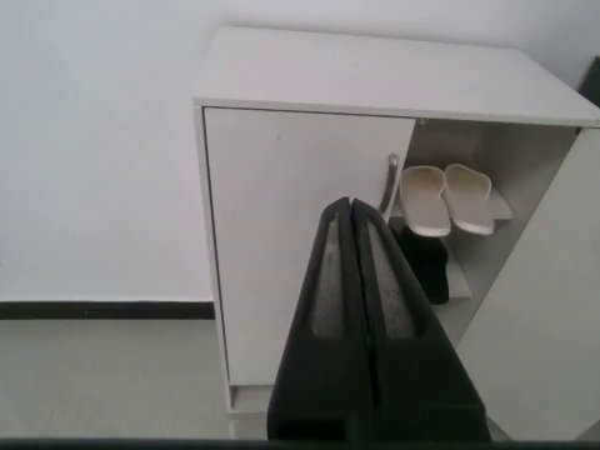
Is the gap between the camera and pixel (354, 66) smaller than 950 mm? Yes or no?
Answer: Yes.
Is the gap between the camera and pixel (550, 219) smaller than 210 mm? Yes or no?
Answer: No.
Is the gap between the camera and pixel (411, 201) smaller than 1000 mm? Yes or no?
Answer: Yes.
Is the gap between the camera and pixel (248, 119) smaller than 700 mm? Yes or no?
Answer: Yes.
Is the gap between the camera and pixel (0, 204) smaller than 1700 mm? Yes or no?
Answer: Yes.
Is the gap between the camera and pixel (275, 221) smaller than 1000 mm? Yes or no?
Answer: Yes.
